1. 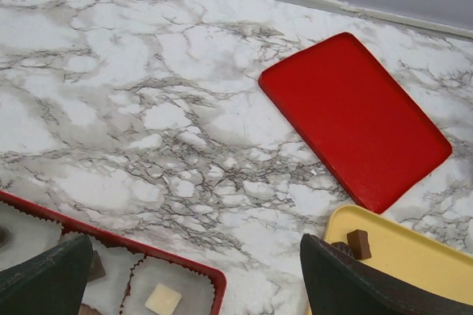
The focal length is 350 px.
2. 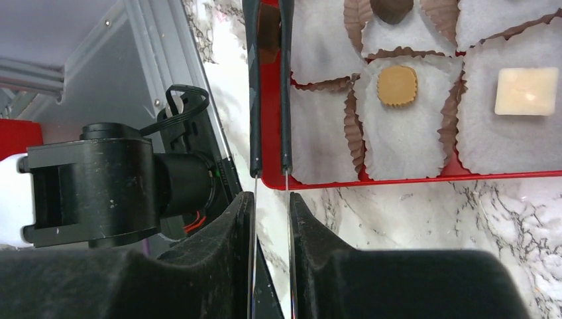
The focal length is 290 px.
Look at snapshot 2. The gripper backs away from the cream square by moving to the left.
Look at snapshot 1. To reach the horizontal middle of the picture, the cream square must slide right.
